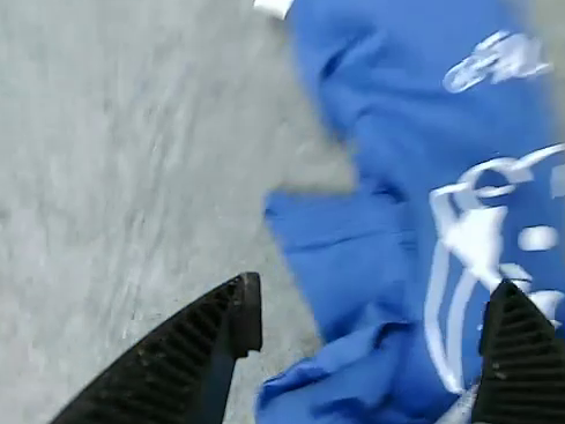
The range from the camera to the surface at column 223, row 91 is 10.2 inches.
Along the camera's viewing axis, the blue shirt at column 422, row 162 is 9.4 inches out.
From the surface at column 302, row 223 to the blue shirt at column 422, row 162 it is 2.4 inches.
